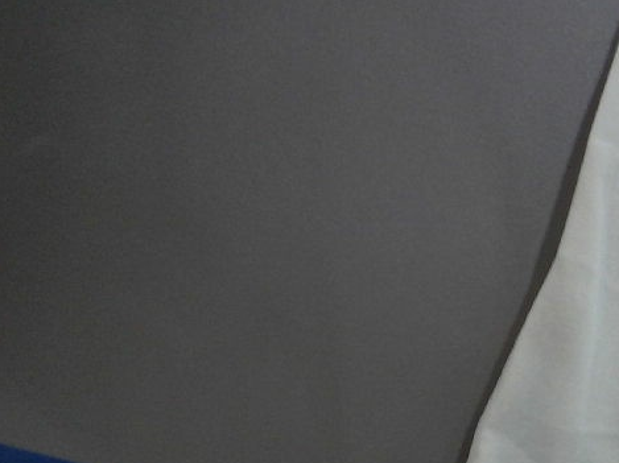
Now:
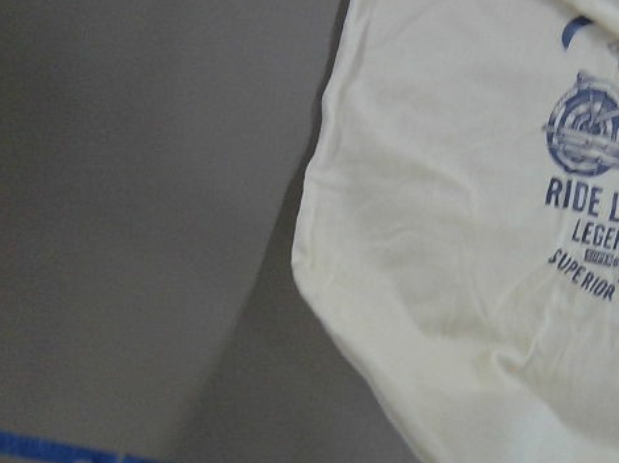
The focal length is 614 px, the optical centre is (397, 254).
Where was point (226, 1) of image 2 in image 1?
out of view
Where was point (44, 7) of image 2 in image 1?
out of view
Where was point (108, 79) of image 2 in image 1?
out of view
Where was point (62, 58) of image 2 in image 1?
out of view
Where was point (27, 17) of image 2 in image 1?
out of view
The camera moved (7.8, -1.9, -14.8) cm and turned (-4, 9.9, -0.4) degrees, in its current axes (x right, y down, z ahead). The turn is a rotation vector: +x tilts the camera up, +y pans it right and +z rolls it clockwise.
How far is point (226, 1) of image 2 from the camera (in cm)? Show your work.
In image 1: out of view, so can't triangulate
Depth by eye ≈ 29.6 cm
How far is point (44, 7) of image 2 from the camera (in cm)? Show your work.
In image 1: out of view, so can't triangulate
Depth by eye ≈ 27.5 cm
